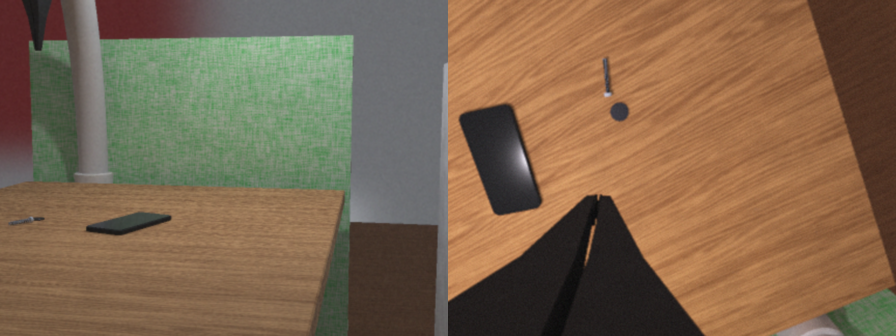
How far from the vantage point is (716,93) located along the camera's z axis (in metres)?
0.395

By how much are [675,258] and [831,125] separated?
0.274 metres

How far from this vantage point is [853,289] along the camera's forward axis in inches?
20.48

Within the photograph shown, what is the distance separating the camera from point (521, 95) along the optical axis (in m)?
0.354

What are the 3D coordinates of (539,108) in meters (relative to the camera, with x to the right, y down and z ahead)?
(-0.168, -0.076, 0.362)

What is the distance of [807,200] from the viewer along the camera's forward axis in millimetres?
460

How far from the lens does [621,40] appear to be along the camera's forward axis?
35.8 centimetres

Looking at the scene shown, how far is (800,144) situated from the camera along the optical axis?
0.434 metres

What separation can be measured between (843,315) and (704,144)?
414mm

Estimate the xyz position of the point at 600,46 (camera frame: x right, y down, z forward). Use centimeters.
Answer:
(-8.7, -14.5, 35.5)

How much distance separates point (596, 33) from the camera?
13.80 inches

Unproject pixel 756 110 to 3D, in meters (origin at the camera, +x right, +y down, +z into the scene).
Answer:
(0.102, -0.073, 0.410)

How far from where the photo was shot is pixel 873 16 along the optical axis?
4.128 feet

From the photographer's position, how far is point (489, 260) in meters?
0.408
